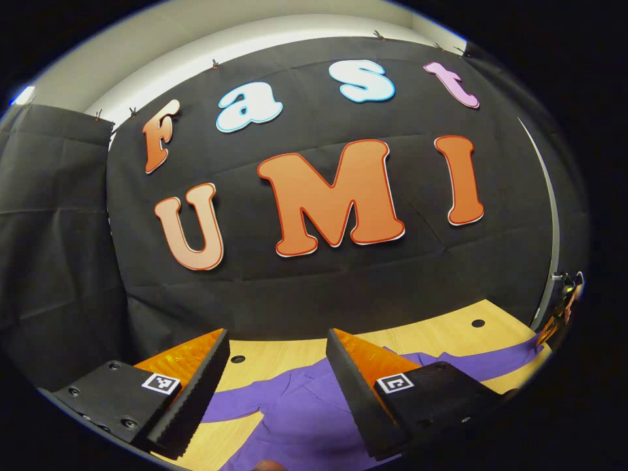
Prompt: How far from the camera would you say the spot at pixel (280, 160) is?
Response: It's 577mm away.

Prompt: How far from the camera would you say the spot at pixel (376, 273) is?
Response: It's 623mm away.

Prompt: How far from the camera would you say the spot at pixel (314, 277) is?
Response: It's 646mm away.

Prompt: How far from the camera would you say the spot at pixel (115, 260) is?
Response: It's 681mm away.

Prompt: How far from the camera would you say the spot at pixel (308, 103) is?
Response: It's 544mm away.

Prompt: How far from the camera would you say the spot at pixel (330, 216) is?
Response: It's 587mm away.

